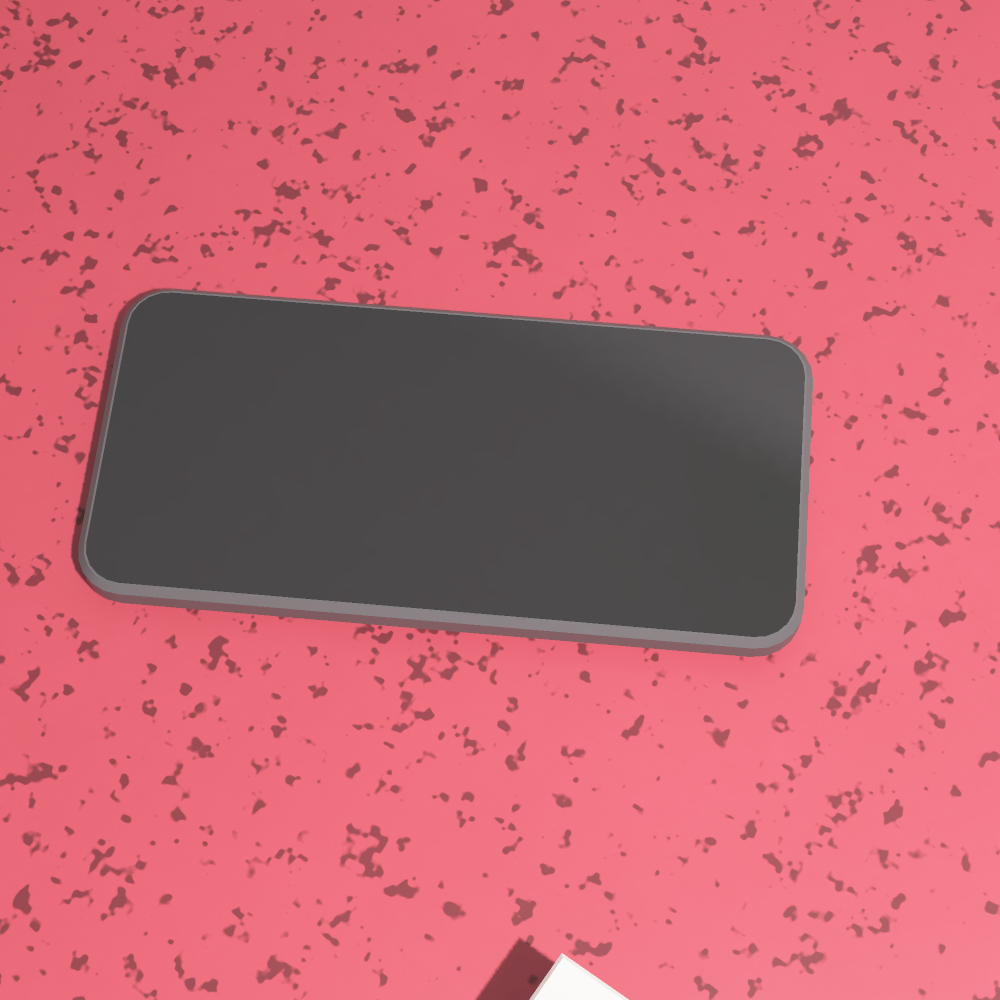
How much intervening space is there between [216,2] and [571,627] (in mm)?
187

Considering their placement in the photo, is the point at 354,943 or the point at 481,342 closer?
the point at 354,943

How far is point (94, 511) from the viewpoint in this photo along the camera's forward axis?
0.45 m

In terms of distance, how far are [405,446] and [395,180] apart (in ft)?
0.24

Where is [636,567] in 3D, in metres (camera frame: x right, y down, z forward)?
(0.029, 0.014, 0.447)

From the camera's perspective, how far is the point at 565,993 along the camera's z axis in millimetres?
391

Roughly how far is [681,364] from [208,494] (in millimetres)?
107

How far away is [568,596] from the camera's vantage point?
44.5 cm

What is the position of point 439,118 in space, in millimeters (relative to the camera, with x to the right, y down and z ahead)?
(-14, -91, 505)

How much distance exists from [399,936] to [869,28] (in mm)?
246

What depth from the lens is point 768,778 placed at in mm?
436

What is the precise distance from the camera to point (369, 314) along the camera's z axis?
1.553ft

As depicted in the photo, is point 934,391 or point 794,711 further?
point 934,391

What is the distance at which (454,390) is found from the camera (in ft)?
1.53

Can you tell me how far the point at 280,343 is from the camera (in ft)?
1.54

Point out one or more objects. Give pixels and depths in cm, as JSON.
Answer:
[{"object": "phone", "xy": [454, 472], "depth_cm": 45.7}]

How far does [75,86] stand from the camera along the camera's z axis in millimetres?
510

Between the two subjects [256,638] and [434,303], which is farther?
[434,303]
